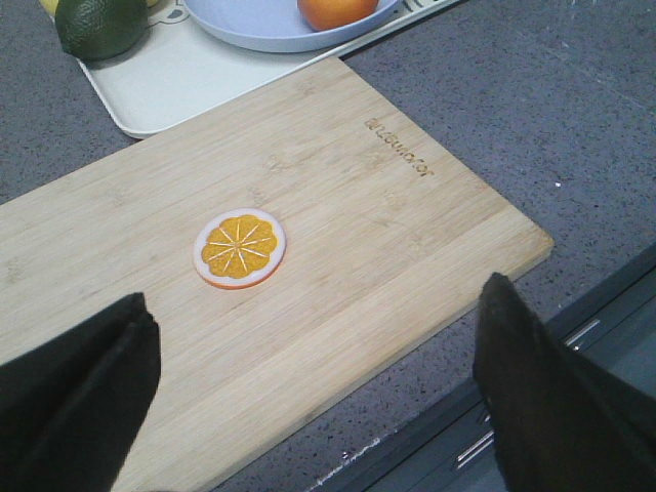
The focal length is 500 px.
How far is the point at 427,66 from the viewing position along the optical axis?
423 millimetres

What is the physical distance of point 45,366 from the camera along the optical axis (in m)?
0.074

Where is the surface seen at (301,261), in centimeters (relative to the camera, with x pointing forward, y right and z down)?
(30.2, -1.6, 2.3)

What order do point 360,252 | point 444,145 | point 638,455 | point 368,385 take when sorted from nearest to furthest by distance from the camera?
point 638,455 < point 368,385 < point 360,252 < point 444,145

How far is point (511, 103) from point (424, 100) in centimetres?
6.5

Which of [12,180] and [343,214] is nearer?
[343,214]

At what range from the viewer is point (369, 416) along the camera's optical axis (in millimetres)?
261

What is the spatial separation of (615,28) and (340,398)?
0.390 metres

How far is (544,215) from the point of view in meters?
0.325

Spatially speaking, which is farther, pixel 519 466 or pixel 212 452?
pixel 212 452

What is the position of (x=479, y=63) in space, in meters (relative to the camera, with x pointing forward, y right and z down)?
(0.420, 0.125, -0.133)

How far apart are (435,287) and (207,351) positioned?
131 millimetres

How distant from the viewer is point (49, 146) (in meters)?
0.399

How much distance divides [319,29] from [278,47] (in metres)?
0.041

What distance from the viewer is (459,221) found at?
0.311m

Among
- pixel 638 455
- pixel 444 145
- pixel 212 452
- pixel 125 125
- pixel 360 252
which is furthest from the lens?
pixel 125 125

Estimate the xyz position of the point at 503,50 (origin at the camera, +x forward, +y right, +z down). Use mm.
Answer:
(427, 147, -146)

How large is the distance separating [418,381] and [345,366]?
41 millimetres

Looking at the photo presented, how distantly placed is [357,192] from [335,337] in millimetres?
103

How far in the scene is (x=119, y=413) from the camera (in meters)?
0.090

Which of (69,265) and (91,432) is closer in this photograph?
(91,432)

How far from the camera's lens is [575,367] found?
7.9 cm

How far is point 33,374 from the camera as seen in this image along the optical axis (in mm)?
72
